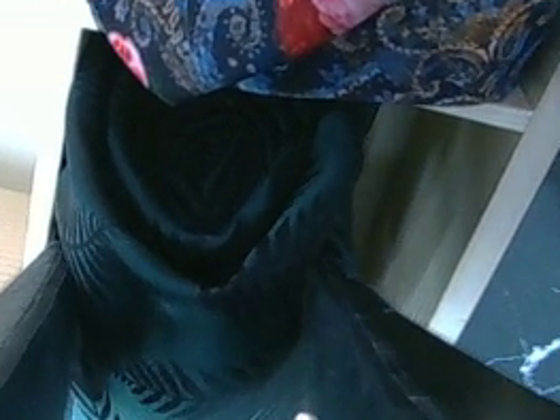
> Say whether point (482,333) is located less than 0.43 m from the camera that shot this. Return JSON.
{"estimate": true}
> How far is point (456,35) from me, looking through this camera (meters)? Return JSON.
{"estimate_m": 0.13}
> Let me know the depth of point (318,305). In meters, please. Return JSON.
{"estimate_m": 0.13}
